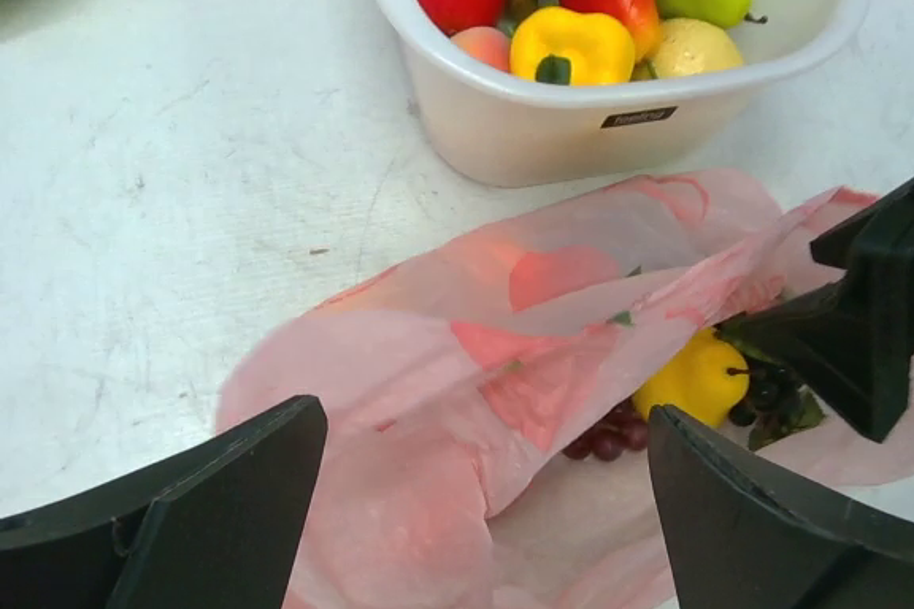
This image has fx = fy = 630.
the yellow fruit at 695,46 lateral side ... right
axial distance tip to the yellow fruit at 695,46 ... 13.1 inches
